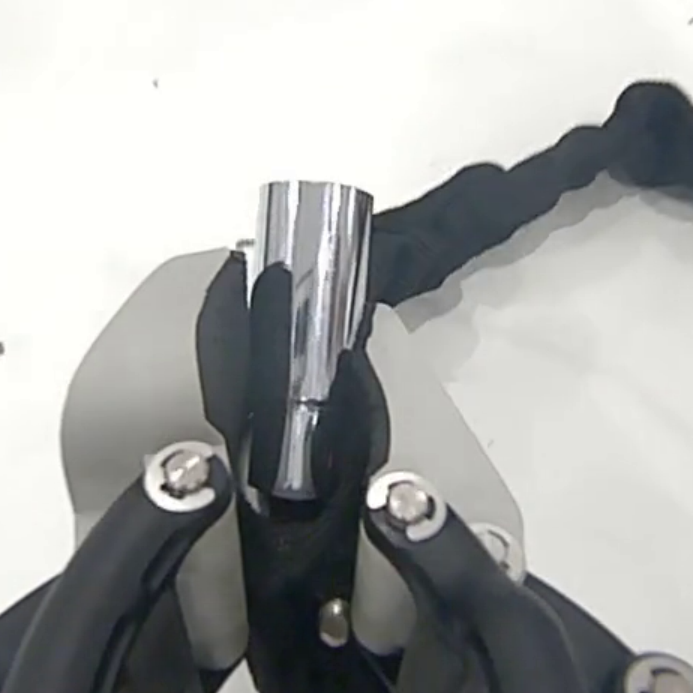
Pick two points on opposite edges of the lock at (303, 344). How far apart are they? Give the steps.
True span ≈ 5.3 cm
Opposite edges: (292, 498), (316, 181)
Span in pixels = √((316 − 292)² + (498 − 181)²) = 318 px
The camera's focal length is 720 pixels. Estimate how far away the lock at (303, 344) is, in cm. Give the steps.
Depth = focal length × true span / span in pixels = 720 × 5.3 / 318 = 12.0 cm
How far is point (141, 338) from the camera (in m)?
0.105
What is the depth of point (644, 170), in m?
0.178
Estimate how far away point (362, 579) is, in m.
0.093
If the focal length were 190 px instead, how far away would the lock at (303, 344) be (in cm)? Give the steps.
Depth = focal length × true span / span in pixels = 190 × 5.3 / 318 = 3.2 cm
